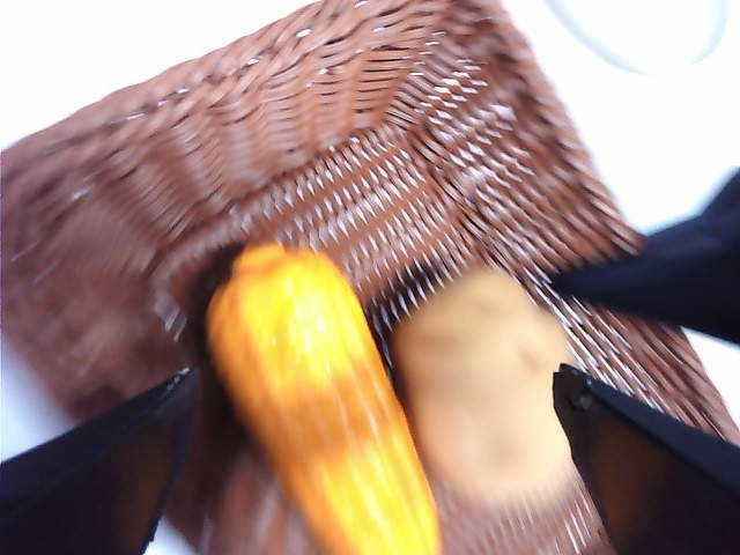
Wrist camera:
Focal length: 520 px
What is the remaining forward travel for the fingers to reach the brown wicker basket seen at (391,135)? About 14.0 cm.
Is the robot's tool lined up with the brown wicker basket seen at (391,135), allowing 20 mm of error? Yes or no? No
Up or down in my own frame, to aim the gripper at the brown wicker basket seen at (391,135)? Up.
